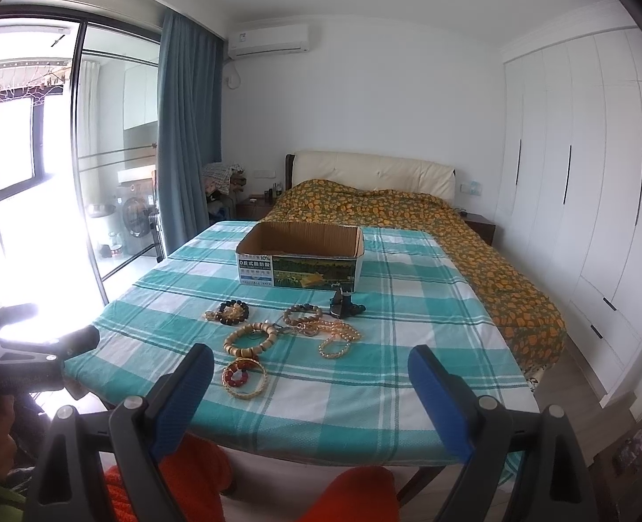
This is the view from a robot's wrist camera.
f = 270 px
i need the depth for point 166,199
Use a full sentence.
The depth at point 166,199 is 180.4 centimetres.
What is the depth value of point 140,98? Use a full sentence.
The distance between the camera and point 140,98 comes out to 204.0 centimetres.
Give me the depth of point 503,93. Use a full sentence.
The distance between the lens and point 503,93 is 204.9 centimetres.
At what distance from the camera does point 215,436 appear? Use a full sentence.
Point 215,436 is at a depth of 27.9 centimetres.
Depth order question: does point 289,448 come after point 279,283 going away from the camera?
no
How far into the scene is point 407,308, counting from the camera? Use a full sentence.
Looking through the camera, point 407,308 is about 54.5 centimetres away.
